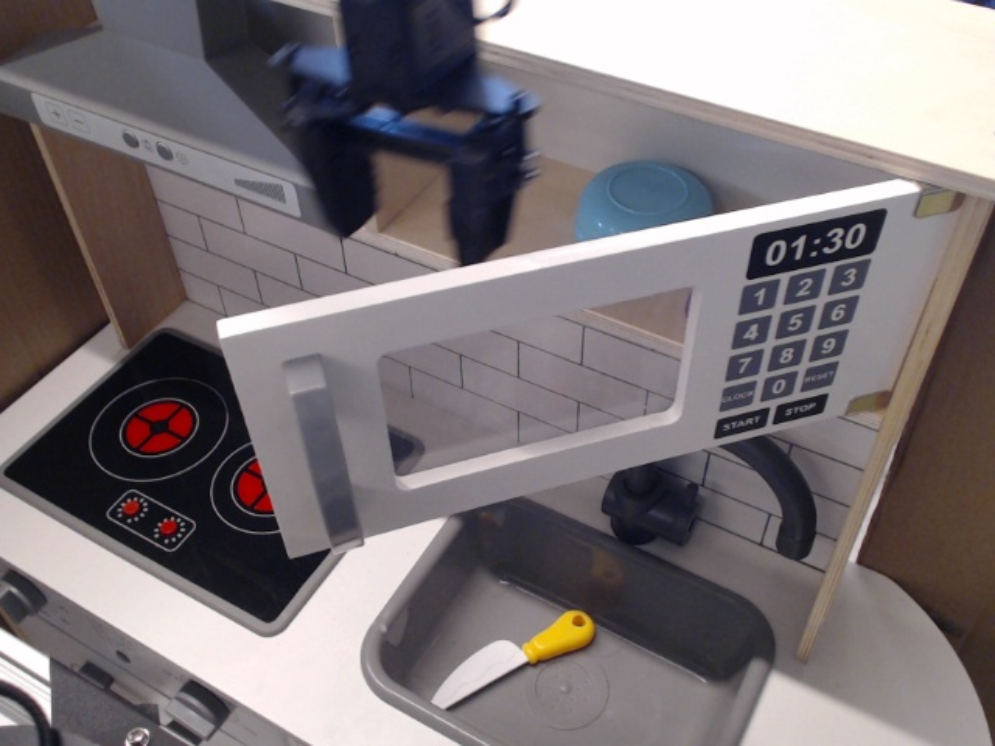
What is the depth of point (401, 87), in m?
0.309
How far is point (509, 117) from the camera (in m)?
0.301
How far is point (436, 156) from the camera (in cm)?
32.8
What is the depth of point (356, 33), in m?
0.305
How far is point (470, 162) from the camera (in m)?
0.310
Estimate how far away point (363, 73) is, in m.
0.314
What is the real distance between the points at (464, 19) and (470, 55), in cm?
1.4
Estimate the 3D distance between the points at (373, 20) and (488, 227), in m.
0.083
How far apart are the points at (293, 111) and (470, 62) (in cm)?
6.6
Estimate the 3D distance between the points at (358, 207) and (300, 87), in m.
0.050
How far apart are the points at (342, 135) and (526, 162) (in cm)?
7.5
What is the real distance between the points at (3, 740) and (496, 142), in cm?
23.0
